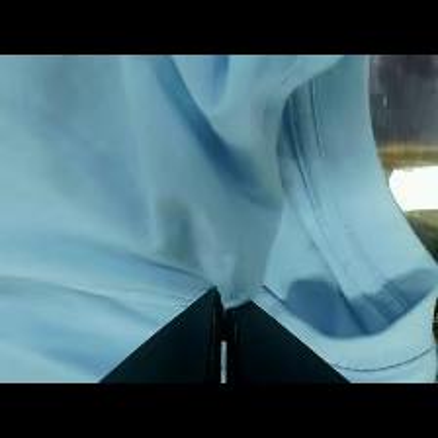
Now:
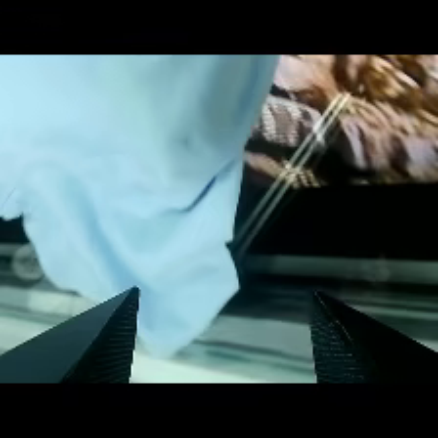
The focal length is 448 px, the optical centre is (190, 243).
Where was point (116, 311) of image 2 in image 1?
on the gripper
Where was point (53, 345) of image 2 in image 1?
on the gripper
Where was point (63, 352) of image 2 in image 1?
on the gripper
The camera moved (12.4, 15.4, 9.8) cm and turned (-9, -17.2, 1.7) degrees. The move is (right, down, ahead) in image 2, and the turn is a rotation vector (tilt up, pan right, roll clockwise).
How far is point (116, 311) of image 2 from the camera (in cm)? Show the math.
In image 1: it moves with the camera, so can't triangulate
Depth ≈ 15.3 cm
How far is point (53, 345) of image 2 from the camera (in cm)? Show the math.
In image 1: it moves with the camera, so can't triangulate
Depth ≈ 12.3 cm
